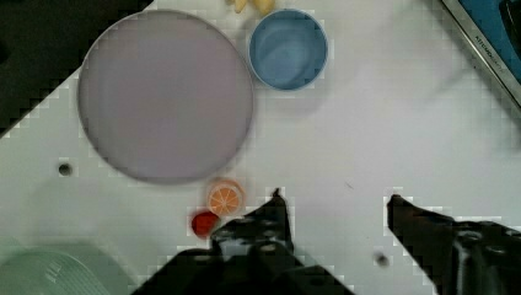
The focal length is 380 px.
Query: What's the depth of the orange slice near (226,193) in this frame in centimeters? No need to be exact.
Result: Roughly 52 centimetres
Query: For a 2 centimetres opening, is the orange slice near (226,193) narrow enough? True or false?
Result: False
